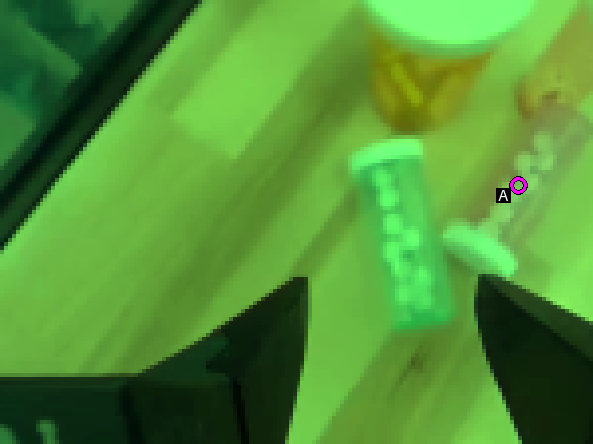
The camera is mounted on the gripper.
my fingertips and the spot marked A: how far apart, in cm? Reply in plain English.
The spot marked A is located 6.7 centimeters from the end effector's fingertips.

